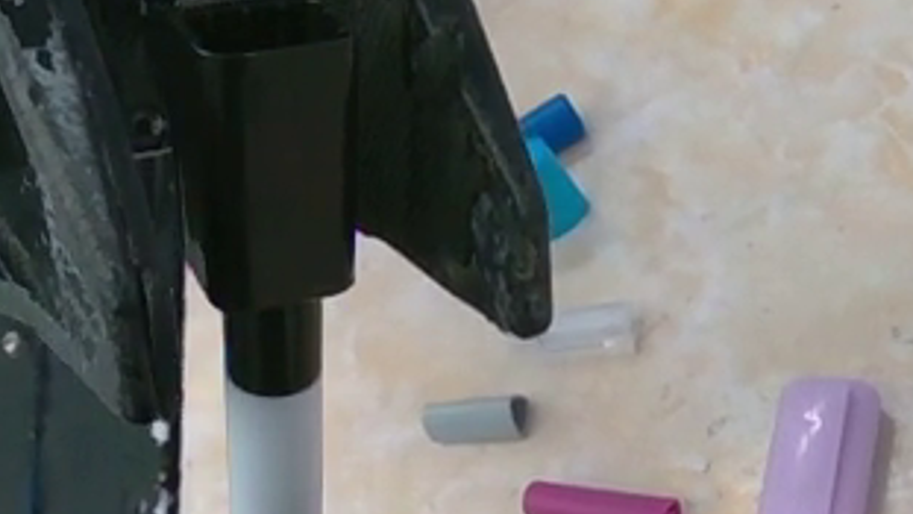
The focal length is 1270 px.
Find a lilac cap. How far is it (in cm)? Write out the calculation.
Location: (823, 456)
Opposite edges: (769, 453), (874, 466)
Size in the image = √((874 − 769)² + (466 − 453)²) = 106 px
Actual size ≈ 2.4 cm
Distance = focal length × actual size ÷ size in the image = 1270 × 2.4 ÷ 106 = 28.8 cm
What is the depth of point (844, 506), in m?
0.291
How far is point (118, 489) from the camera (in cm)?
44.8
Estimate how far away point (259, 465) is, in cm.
11.9
